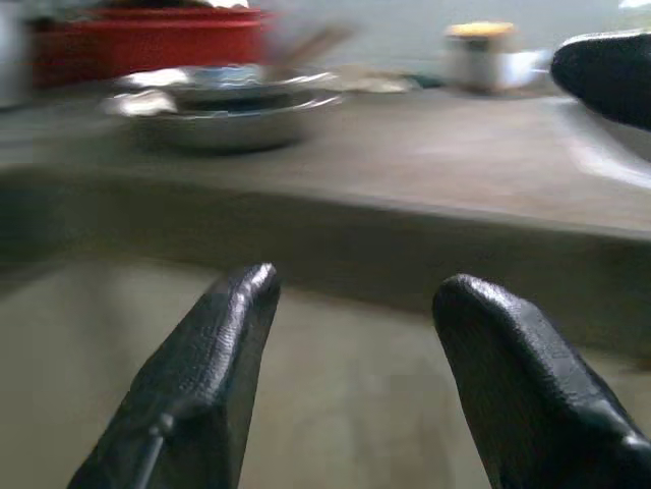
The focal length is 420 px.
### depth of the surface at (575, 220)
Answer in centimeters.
21.2 cm.

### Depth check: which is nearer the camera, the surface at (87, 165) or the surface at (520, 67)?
The surface at (87, 165).

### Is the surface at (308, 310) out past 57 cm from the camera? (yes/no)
No.

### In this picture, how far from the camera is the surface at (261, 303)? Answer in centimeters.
8.4 cm.

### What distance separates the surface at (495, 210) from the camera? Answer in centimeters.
22.5 cm.

